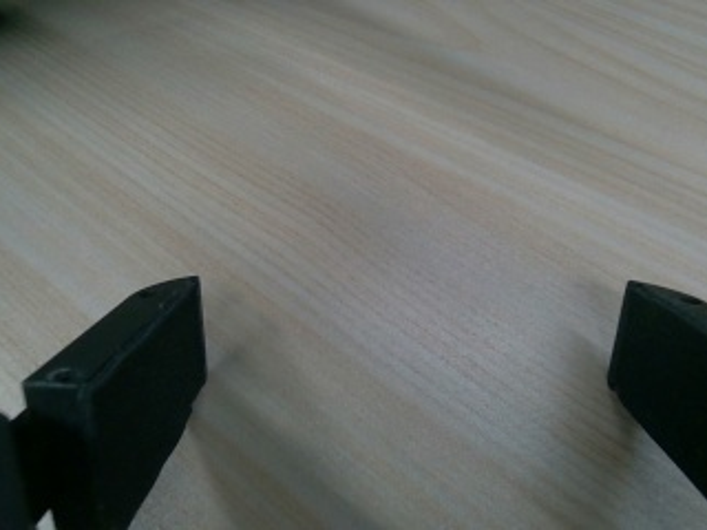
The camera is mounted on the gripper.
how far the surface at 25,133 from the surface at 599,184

about 161 mm

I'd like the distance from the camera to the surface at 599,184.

about 126 mm

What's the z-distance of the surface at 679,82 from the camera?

about 143 mm

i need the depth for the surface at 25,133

about 138 mm

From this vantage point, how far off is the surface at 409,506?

about 92 mm

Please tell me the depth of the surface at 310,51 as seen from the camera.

about 151 mm

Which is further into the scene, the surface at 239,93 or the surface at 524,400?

the surface at 239,93

